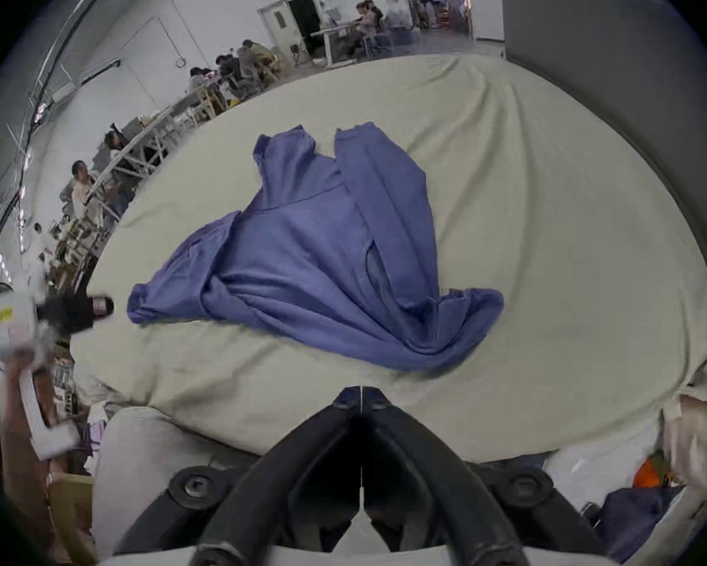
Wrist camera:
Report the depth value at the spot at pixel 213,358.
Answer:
~0.259 m
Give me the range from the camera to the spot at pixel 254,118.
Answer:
~0.693 m
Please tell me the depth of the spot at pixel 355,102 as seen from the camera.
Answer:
~0.510 m
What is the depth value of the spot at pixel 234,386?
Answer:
~0.235 m
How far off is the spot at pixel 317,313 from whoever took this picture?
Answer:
~0.247 m
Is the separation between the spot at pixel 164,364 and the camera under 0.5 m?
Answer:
Yes
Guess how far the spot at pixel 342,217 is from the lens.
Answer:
~0.300 m
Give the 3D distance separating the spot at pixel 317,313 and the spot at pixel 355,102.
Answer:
~0.576 m
